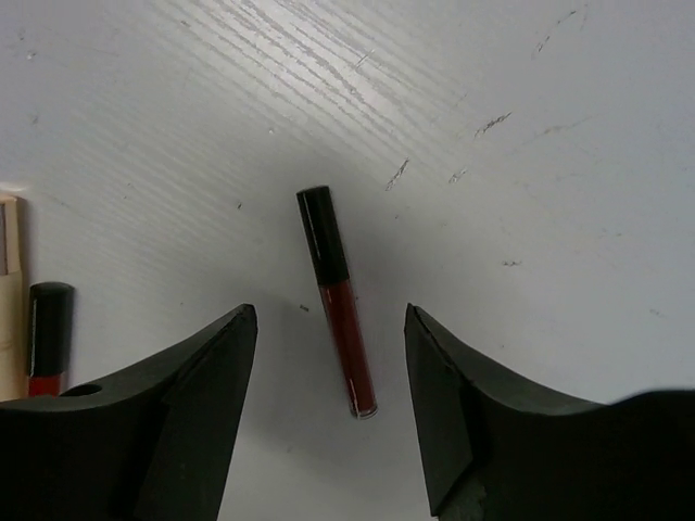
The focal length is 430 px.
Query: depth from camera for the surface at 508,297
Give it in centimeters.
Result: around 19.1 cm
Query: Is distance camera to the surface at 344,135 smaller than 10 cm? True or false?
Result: false
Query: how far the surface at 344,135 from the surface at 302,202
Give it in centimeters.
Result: around 3.1 cm
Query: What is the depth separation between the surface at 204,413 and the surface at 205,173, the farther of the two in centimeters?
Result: around 7.4 cm
